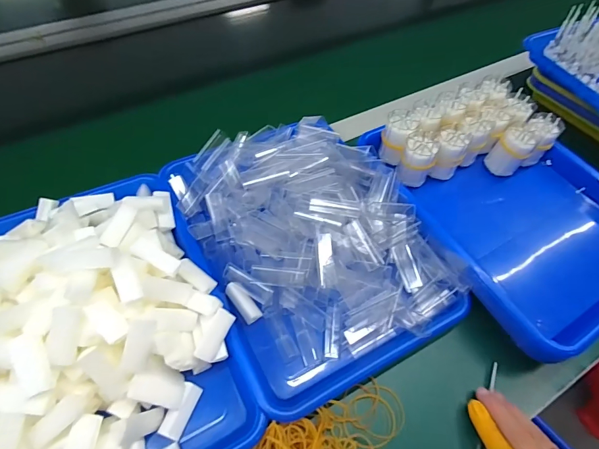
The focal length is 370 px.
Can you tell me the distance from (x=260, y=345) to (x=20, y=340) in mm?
199

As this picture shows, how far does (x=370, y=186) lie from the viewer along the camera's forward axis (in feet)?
1.396

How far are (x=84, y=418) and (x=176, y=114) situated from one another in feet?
4.931

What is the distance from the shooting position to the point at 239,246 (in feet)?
1.313

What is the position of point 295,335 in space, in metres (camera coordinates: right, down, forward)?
(-0.004, 0.113, 0.381)

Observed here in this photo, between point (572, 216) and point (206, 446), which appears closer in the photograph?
point (206, 446)

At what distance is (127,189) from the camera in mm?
455

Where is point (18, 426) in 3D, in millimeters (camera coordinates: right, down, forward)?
(-206, 148, 274)

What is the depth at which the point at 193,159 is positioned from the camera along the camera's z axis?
18.56 inches

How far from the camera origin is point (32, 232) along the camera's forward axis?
0.356 meters

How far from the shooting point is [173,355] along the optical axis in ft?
1.062

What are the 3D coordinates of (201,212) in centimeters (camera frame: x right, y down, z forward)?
(-11.6, -1.4, 44.4)

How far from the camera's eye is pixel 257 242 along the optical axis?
1.331ft

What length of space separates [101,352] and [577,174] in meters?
0.589

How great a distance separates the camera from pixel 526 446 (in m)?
0.315

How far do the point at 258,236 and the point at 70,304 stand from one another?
0.600 ft

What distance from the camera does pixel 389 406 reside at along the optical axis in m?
0.356

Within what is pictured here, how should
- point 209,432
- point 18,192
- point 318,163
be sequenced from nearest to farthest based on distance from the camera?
point 209,432
point 318,163
point 18,192

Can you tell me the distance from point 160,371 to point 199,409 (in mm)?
53

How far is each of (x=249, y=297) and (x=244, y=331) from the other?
0.035 m

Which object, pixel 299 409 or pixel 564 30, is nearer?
pixel 299 409

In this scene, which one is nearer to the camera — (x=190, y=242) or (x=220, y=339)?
(x=220, y=339)

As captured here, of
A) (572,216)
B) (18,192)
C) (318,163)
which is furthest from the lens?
(18,192)
